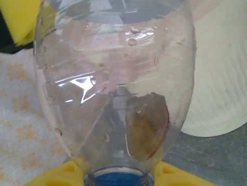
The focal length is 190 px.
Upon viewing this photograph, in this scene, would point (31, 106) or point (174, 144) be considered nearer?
point (174, 144)

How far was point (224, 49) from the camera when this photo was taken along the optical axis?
9.37 inches

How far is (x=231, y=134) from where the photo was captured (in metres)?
0.37

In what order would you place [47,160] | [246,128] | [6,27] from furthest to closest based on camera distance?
1. [47,160]
2. [246,128]
3. [6,27]

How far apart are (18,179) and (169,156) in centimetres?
48.1

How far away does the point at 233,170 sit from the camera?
33.1 cm

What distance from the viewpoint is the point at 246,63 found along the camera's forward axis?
10.74 inches

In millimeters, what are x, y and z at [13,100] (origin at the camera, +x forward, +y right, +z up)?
(559, -322, -22)

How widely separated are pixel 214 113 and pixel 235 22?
0.495 feet

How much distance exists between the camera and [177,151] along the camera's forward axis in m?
0.42

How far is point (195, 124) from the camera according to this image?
35.6cm

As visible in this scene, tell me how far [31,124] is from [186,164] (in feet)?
1.55

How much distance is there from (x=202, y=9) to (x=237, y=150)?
0.899 feet

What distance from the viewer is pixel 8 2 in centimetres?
11.9

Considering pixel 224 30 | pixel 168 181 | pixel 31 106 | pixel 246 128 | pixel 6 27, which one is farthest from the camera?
pixel 31 106

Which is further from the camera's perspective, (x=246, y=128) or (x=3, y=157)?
(x=3, y=157)

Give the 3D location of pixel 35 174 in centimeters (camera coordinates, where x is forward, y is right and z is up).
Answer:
(62.5, -29.1, -27.0)

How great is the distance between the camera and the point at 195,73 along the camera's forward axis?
0.812ft

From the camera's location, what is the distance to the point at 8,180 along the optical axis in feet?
1.88

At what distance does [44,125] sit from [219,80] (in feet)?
1.79

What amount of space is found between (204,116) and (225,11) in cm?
17.5

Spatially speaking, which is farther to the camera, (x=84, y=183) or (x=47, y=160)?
(x=47, y=160)

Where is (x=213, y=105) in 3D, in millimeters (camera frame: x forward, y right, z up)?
(303, 142, -20)
